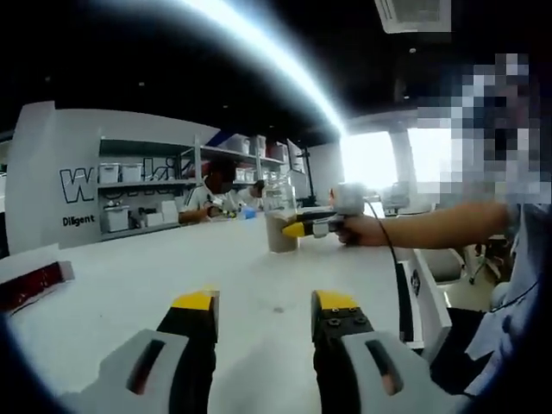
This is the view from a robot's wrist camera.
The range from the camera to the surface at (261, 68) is 200cm.
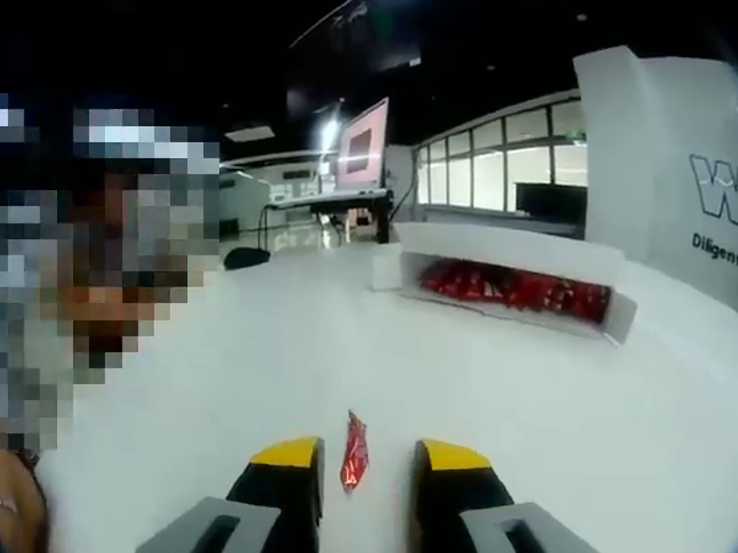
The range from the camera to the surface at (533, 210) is 294cm.
